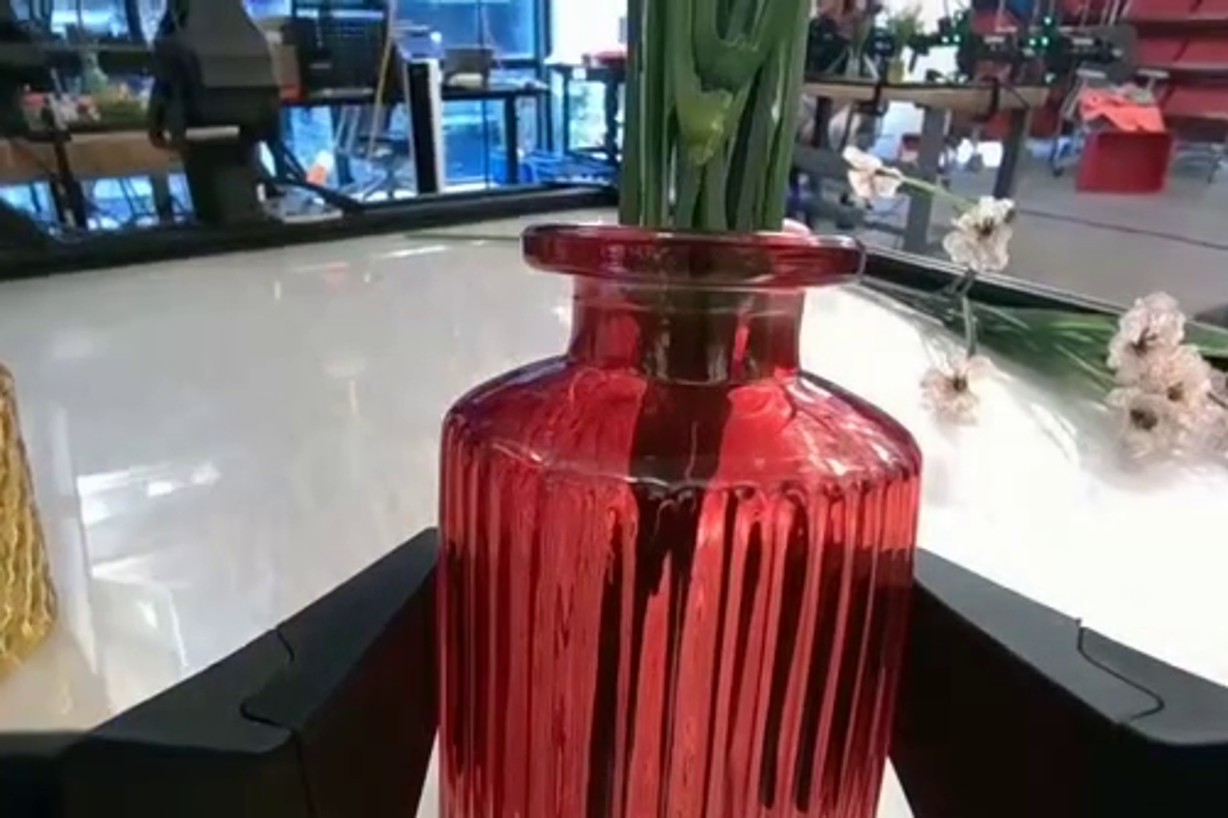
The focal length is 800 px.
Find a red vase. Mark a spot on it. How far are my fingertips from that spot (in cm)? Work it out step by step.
Where the fingertips would meet: at (674, 572), depth ~ 10.9 cm
Red vase: at (682, 486), depth ~ 7.5 cm
Ahead = object depth - fingertip depth = 7.5 - 10.9 = -3.4 cm
Right of the fingertips ~ -0.3 cm
Down from the fingertips ~ -1.4 cm
Total distance = sqrt(ahead**2 + right**2 + down**2) = sqrt((-3.4)**2 + (-0.3)**2 + (-1.4)**2) = 3.7 cm
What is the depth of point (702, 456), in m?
0.08
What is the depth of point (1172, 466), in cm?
33.2
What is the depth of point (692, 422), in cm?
8.0
